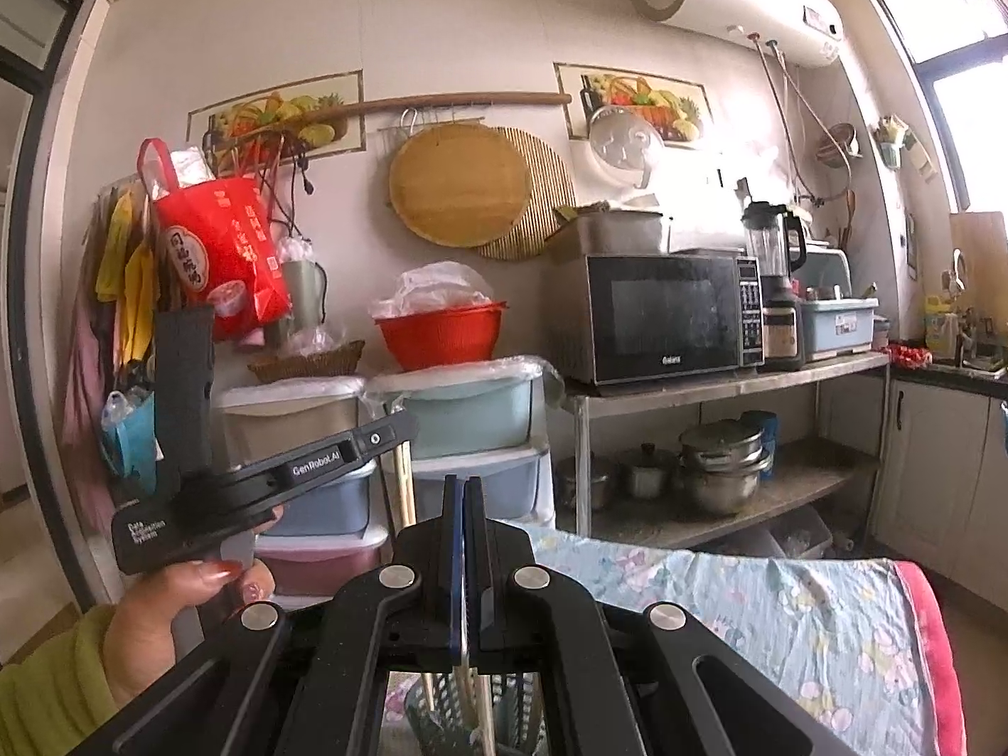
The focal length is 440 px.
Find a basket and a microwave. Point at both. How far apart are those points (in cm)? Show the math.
Basket: at (463, 333), depth ≈ 83.9 cm
Microwave: at (620, 317), depth ≈ 81.1 cm
Offset in the image plane ≈ 31.1 cm
Depth offset = 83.9 − 81.1 = 2.8 cm
Distance = √(offset in the image plane² + depth offset²) = √(31.1² + 2.8²) = 31.2 cm
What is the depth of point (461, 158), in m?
1.055
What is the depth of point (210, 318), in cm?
17.0
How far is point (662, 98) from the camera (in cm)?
110.5
